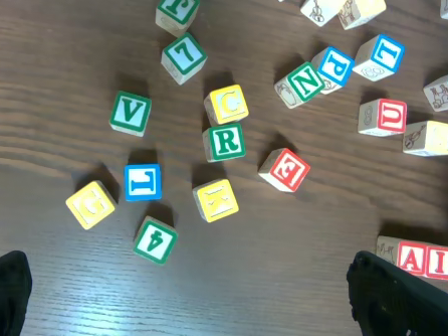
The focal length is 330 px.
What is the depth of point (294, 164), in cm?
29.5
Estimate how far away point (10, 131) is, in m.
0.295
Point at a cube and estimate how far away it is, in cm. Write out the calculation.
Position in the image: (90, 204)
Edge pixels: (75, 216), (108, 192)
Span in pixels = √((108 - 75)² + (216 - 192)²) = 41 px
Actual span ≈ 3.3 cm
Depth = focal length × actual span / span in pixels = 330 × 3.3 / 41 = 26.6 cm
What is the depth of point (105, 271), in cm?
29.7
